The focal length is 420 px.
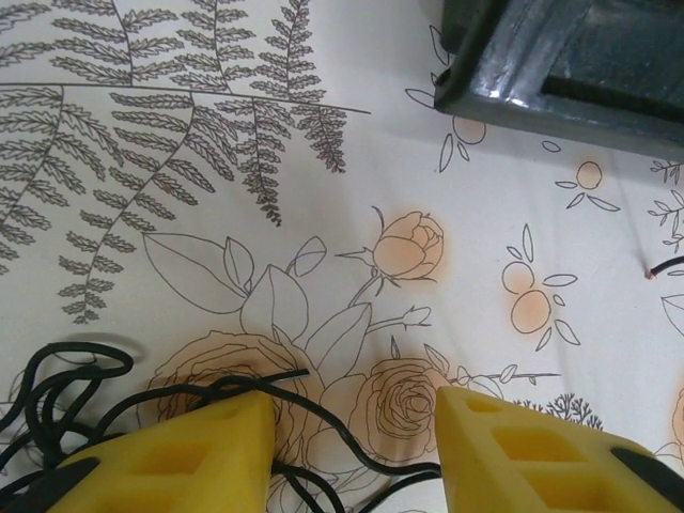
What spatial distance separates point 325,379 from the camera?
98 mm

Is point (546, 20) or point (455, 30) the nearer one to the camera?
point (546, 20)

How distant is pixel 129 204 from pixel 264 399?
50 millimetres

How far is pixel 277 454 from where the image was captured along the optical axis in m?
0.095

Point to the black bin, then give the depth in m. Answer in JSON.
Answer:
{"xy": [566, 64], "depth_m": 0.071}

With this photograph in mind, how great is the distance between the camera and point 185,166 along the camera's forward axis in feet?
0.297

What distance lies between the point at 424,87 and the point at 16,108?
3.53 inches

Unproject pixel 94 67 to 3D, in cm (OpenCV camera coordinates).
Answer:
(-5.3, -4.0, 8.6)

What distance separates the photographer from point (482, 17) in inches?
2.55

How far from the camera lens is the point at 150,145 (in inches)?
3.50

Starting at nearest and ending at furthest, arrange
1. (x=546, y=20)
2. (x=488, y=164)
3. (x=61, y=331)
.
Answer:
(x=546, y=20), (x=61, y=331), (x=488, y=164)

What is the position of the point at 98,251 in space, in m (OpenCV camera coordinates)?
(-0.052, -0.001, 0.086)

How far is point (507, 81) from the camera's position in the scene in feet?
0.232

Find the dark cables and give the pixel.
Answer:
[59,390]

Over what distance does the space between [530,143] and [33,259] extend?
12.1 cm

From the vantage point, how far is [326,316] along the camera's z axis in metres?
0.098

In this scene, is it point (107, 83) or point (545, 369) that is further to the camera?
point (545, 369)

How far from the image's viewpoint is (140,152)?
3.48 inches

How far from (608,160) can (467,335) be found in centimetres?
6.6
